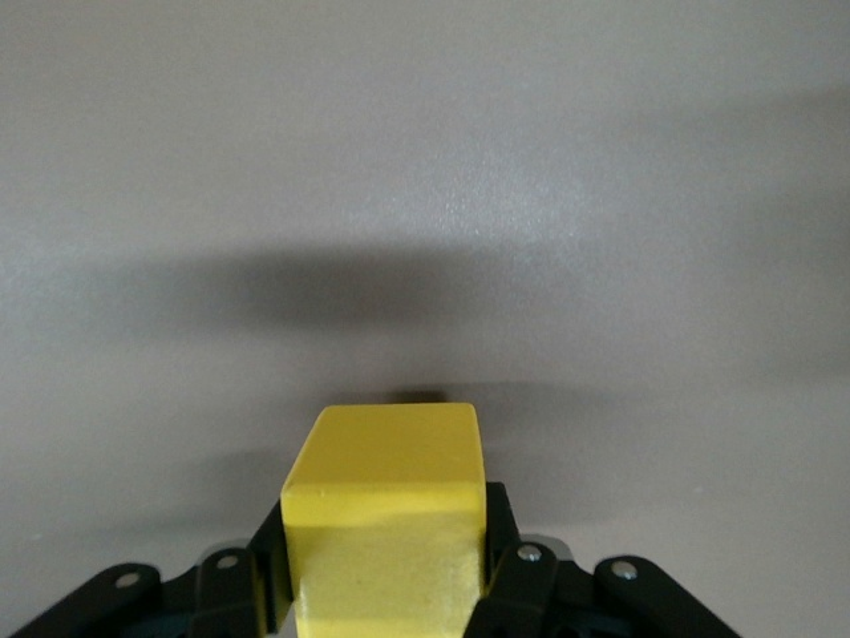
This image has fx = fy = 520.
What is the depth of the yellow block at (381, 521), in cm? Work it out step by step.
Actual span ~ 4.8 cm
Edge pixels: (284, 521), (484, 521)
Span in the image = 484 - 284 = 200 px
Distance = focal length * actual span / span in the image = 520 * 4.8 / 200 = 12.5 cm
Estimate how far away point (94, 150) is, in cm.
17.6
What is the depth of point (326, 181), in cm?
17.8
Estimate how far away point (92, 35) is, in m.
0.171
